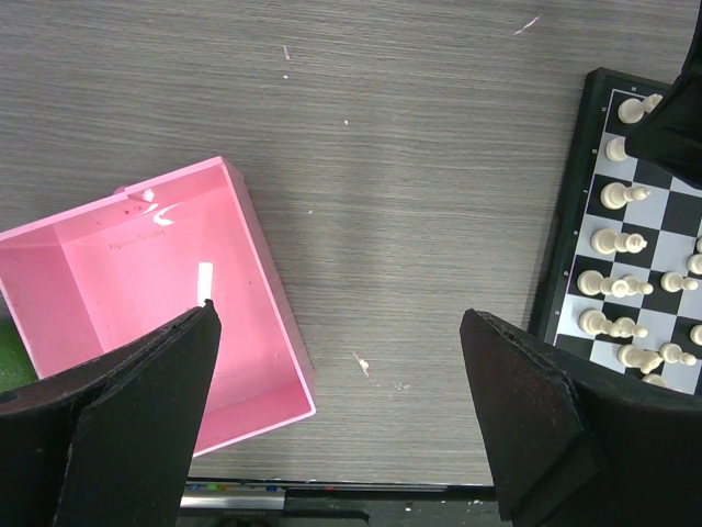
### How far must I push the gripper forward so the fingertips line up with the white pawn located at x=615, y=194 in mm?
161 millimeters.

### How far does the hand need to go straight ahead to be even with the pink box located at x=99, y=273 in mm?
121 millimeters.

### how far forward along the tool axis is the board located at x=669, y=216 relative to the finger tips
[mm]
158 millimeters.

